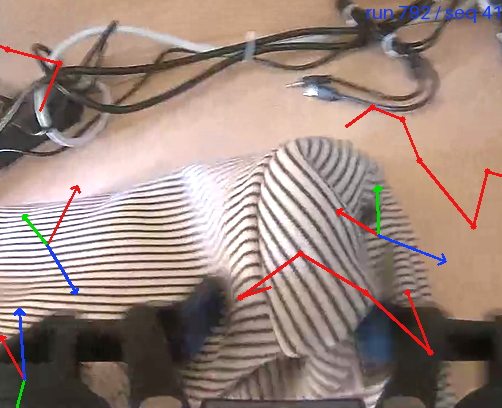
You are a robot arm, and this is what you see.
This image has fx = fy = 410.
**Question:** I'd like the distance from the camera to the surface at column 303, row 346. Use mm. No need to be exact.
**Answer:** 105

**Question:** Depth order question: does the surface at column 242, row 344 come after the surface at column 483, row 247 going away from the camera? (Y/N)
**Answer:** N.

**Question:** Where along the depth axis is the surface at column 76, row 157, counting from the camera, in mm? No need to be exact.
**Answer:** 323

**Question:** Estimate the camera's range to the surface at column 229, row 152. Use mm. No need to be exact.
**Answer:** 261

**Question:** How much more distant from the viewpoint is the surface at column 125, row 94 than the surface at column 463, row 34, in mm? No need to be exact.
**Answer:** 85

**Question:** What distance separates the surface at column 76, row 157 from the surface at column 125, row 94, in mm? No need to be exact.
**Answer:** 74

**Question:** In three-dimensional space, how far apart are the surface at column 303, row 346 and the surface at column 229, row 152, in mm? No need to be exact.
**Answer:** 174

